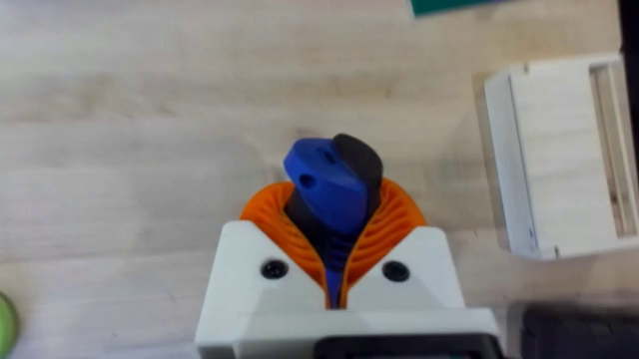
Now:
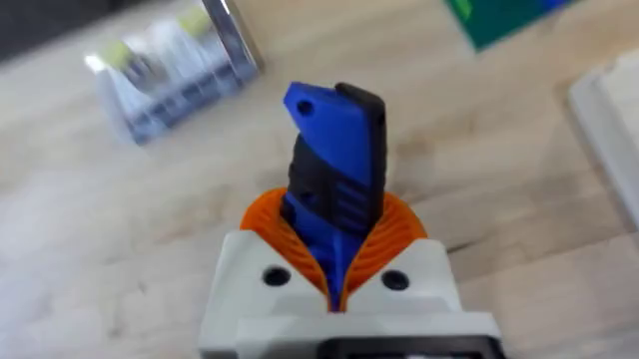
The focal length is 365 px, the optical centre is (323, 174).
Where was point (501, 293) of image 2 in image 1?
hidden
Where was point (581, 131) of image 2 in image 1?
[485, 124]
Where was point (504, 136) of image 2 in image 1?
[417, 109]
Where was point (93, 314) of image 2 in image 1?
out of view
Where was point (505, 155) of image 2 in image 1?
[413, 128]
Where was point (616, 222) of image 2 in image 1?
[489, 215]
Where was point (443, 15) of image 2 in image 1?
out of view
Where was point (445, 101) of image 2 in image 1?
[372, 58]
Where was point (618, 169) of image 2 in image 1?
[505, 166]
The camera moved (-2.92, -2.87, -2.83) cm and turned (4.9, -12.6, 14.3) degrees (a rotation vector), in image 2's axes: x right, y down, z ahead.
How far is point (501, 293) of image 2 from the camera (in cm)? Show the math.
Match in image 1: hidden, so can't triangulate
Depth by eye ≈ 37.1 cm
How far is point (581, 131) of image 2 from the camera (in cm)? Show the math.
Match in image 1: (485, 124)
Lens distortion: small
Without the rotation = (485, 124) rotated by (-4.9, 12.6, -14.3) degrees = (573, 97)
Parallax in y = 97 − 131 = -34 px
Pixels from centre = 97 − 174 = -77 px
Depth = (focal length × move down − pixels from centre × move ahead) ÷ parallax = (365 × (-2.87) − (-77) × (-2.83)) ÷ (-34) = (-1047.55 − 217.91) ÷ (-34) = -1265.46 ÷ (-34) = 37.2 cm
